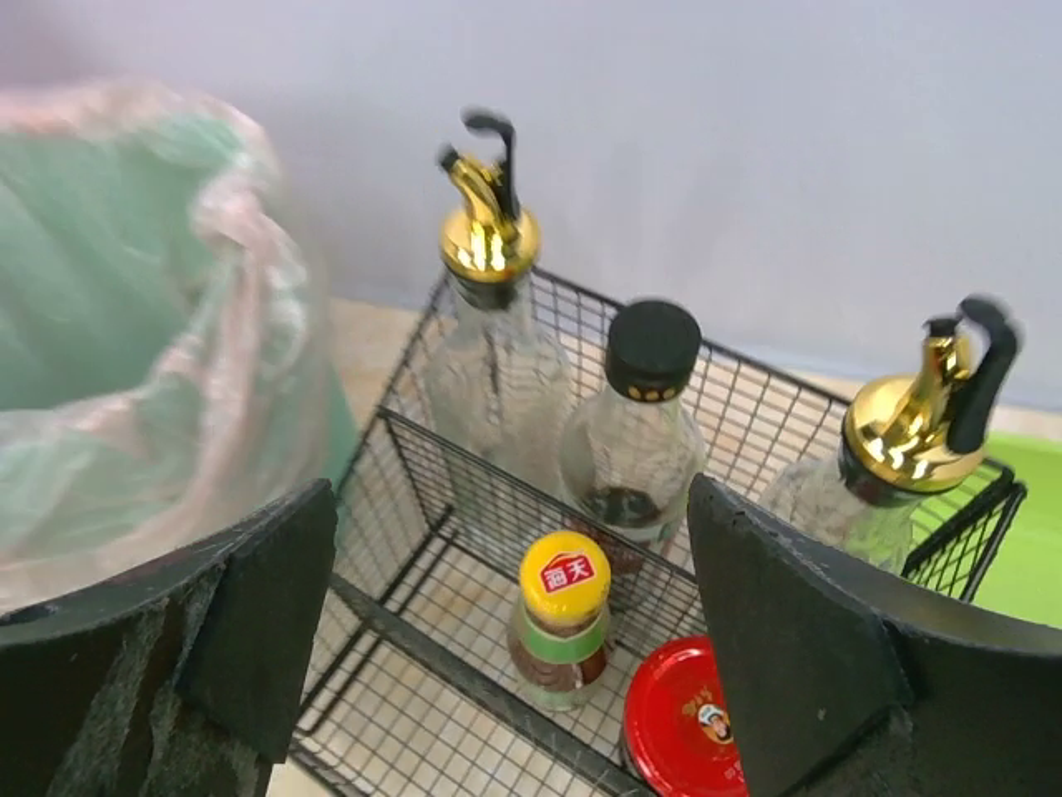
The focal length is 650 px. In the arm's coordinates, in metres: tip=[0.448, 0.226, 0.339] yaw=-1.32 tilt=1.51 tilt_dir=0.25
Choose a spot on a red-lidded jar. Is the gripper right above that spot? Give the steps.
Red-lidded jar: at (681, 748)
Going straight down, the gripper lands at: (535, 682)
Gap right in the picture ≈ 0.056 m
Gap up in the picture ≈ -0.031 m
Picture right, in the arm's axes = (cos(yaw), sin(yaw)) = (cos(-1.32), sin(-1.32)) = (0.248, -0.969)
Picture up, in the arm's axes = (-sin(yaw), cos(yaw)) = (0.969, 0.248)
Move = gap right * picture right + gap up * picture up = 0.056 * (0.248, -0.969) + (-0.031) * (0.969, 0.248) = (-0.016, -0.062) m
Goal = tip + move = (0.448, 0.226) + (-0.016, -0.062) = (0.432, 0.164) m
Distance to move = sqrt((-0.016)^2 + (-0.062)^2) = 0.064 m
Lined up (within 0.02 m)? 0.064 >= 0.02, so no
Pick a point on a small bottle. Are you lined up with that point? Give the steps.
Small bottle: at (913, 432)
Going straight down, the gripper lands at: (535, 682)
Gap right in the picture ≈ 0.104 m
Gap up in the picture ≈ 0.022 m
Picture right, in the arm's axes = (cos(yaw), sin(yaw)) = (cos(-1.32), sin(-1.32)) = (0.248, -0.969)
Picture up, in the arm's axes = (-sin(yaw), cos(yaw)) = (0.969, 0.248)
Move = gap right * picture right + gap up * picture up = 0.104 * (0.248, -0.969) + 0.022 * (0.969, 0.248) = (0.047, -0.095) m
Goal = tip + move = (0.448, 0.226) + (0.047, -0.095) = (0.495, 0.131) m
Distance to move = sqrt(0.047^2 + (-0.095)^2) = 0.106 m
Lined up (within 0.02 m)? 0.106 >= 0.02, so no
